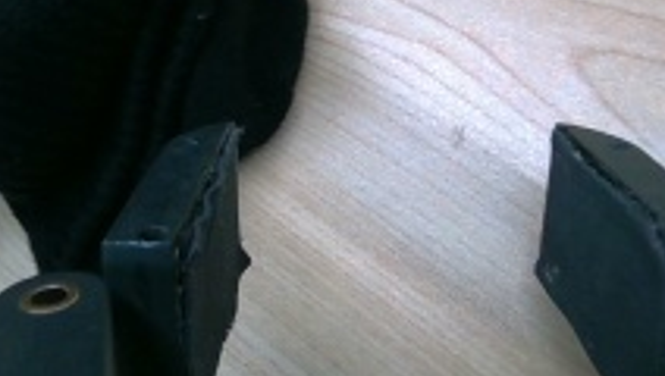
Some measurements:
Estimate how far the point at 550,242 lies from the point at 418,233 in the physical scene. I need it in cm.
2.6 centimeters
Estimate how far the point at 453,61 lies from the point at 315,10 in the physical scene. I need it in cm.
3.1 centimeters
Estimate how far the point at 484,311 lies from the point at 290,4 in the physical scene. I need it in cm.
7.0 centimeters
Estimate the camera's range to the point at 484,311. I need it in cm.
12.0 centimeters
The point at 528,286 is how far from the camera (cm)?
11.9 centimeters
